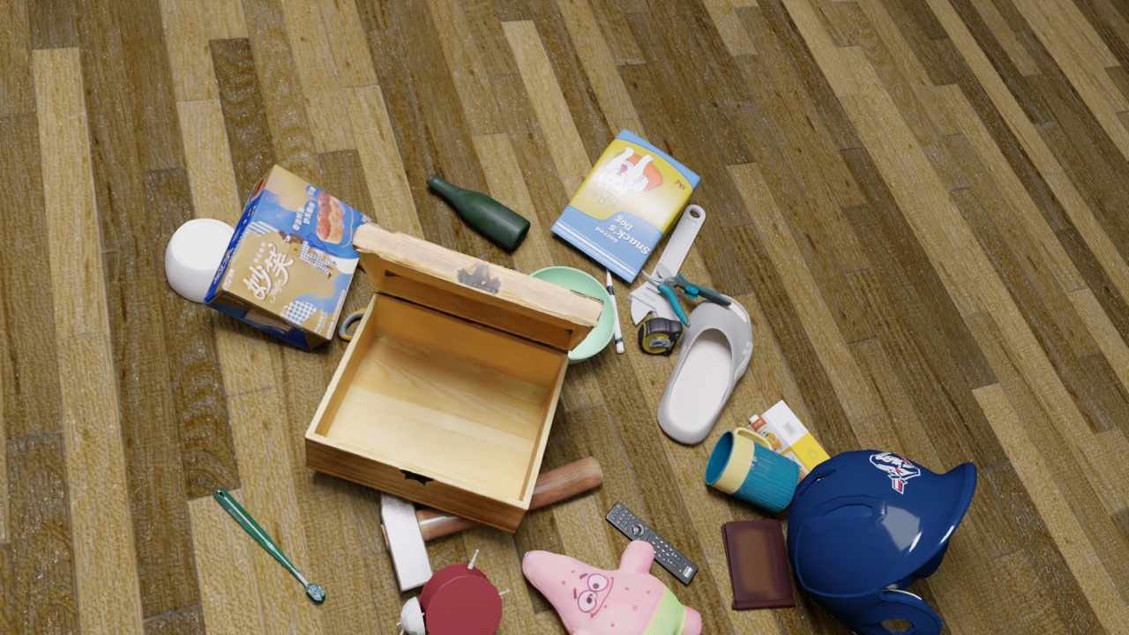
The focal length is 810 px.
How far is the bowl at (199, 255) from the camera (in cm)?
110.5
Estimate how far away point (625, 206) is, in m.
1.24
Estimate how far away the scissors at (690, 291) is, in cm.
123.3
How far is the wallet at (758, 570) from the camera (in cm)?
110.9
